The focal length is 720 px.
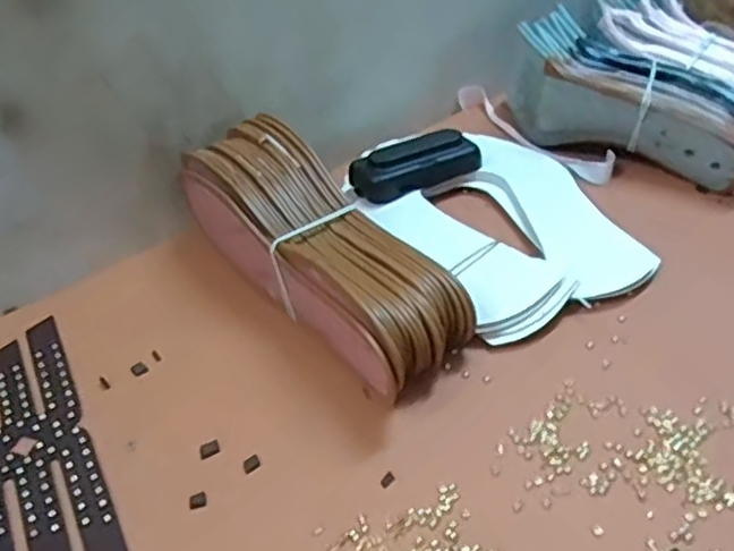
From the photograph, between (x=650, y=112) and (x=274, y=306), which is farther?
(x=650, y=112)

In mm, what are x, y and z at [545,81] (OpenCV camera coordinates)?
(149, -162, 599)

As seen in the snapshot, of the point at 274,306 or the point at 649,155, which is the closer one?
the point at 274,306

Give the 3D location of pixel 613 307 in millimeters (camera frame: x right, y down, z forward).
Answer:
(164, 22, 480)

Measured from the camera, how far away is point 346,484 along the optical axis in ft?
1.27

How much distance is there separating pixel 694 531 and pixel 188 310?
1.105 feet

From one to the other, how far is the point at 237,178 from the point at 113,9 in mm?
138

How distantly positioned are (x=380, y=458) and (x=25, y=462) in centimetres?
19.8

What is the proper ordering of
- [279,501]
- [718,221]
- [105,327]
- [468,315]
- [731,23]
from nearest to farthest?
1. [279,501]
2. [468,315]
3. [105,327]
4. [718,221]
5. [731,23]

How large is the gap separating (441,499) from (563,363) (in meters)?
0.12

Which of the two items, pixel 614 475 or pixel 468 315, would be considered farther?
pixel 468 315

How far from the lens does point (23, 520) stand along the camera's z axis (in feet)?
1.23

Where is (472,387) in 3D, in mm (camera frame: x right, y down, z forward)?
(64, 68, 436)

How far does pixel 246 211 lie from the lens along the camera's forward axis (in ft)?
1.53

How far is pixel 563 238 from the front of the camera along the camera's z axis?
514 mm

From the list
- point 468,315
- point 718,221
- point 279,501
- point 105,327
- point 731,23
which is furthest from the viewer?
point 731,23

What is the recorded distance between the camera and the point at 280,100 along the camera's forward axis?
0.57m

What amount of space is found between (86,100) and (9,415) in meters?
0.21

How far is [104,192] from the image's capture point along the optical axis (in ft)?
1.71

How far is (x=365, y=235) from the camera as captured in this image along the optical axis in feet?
1.52

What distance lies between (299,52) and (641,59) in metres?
0.29

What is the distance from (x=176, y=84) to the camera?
20.67 inches

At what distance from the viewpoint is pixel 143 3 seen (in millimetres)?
489
